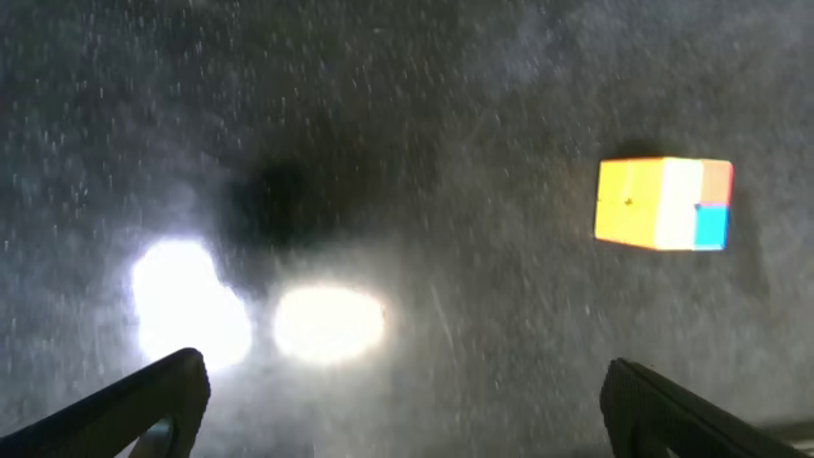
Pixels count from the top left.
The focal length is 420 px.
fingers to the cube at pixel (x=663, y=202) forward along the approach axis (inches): 5.4
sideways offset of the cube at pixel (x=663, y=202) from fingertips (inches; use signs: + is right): +5.4
